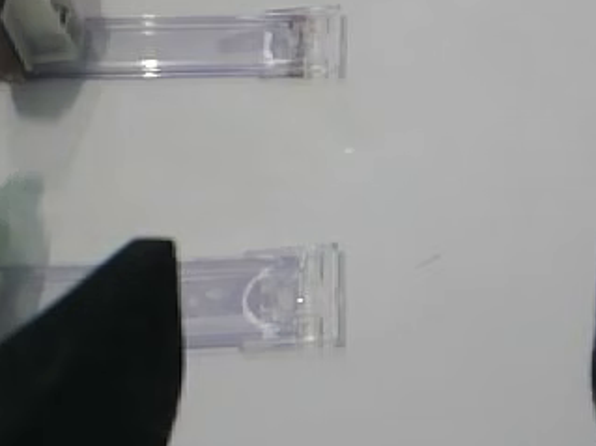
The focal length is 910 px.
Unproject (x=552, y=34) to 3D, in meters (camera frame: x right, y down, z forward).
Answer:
(0.117, -0.086, 0.405)

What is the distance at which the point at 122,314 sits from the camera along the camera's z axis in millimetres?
101

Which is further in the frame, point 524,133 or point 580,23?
point 580,23

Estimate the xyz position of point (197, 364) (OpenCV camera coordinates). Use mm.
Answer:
(-35, 50, 342)

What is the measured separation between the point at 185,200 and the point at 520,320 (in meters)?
0.14

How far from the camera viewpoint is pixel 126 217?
376 millimetres

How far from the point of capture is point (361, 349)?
33.9 cm

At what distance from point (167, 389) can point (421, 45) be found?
314mm

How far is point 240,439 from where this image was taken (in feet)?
1.07

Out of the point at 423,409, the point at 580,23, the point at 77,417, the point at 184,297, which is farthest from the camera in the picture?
the point at 580,23

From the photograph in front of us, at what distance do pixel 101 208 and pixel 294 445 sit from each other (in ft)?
0.41

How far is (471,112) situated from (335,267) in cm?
9.3

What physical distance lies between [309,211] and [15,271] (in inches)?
4.46

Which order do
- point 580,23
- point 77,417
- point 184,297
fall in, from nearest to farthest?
point 77,417 → point 184,297 → point 580,23

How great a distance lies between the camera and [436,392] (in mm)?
329

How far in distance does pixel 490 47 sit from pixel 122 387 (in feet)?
1.10

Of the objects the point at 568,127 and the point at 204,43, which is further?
the point at 204,43

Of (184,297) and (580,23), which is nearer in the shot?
(184,297)

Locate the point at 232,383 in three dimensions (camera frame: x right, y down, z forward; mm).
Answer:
(-22, 56, 337)

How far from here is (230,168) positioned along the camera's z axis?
383mm

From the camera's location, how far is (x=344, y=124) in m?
0.39

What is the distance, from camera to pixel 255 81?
405mm

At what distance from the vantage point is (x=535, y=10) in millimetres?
413
